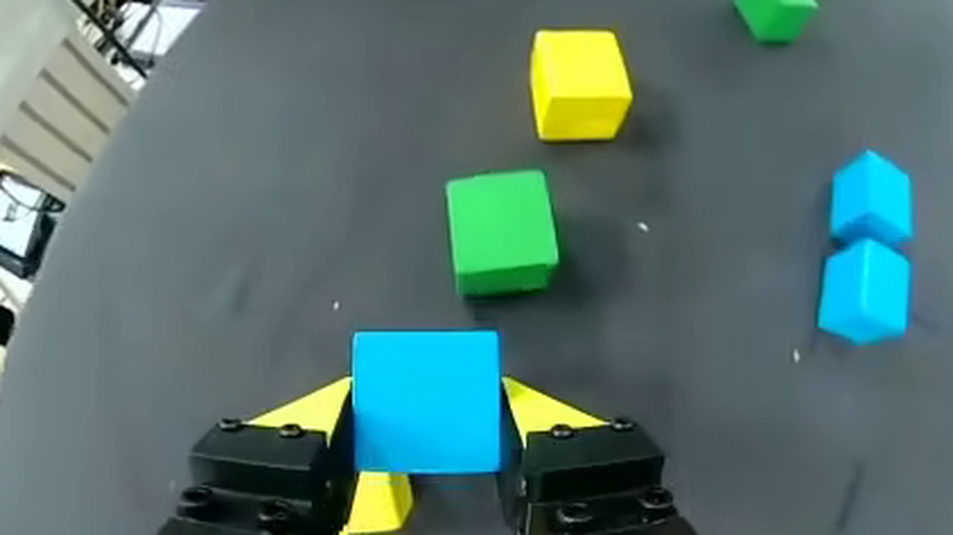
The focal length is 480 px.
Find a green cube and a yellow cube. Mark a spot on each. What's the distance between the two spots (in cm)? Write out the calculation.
Green cube: at (502, 217), depth ≈ 13.6 cm
Yellow cube: at (581, 91), depth ≈ 15.1 cm
Gap across the image ≈ 5.1 cm
Depth gap = 15.1 - 13.6 = 1.5 cm
Straight-line distance = √(gap across the image² + depth gap²) = √(5.1² + 1.5²) = 5.3 cm
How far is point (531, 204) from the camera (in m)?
0.14
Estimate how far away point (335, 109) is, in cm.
18.9
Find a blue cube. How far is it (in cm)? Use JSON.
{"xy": [425, 387], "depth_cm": 9.1}
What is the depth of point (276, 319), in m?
0.16
